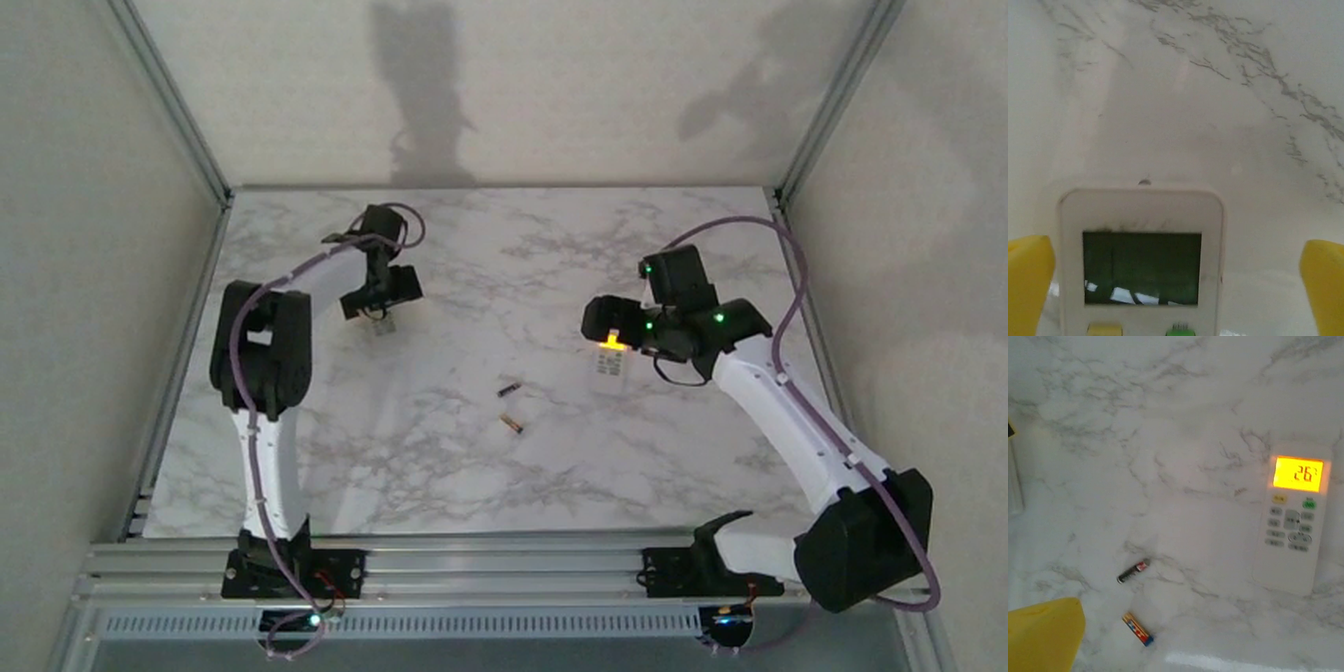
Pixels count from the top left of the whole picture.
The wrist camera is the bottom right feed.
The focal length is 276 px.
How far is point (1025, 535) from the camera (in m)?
0.376
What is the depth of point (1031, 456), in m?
0.383
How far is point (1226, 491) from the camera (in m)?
0.279
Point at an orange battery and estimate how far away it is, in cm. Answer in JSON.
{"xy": [1138, 629], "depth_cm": 29.4}
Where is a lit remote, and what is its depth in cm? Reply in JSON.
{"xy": [1290, 538], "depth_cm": 25.2}
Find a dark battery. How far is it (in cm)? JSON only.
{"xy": [1133, 570], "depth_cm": 29.9}
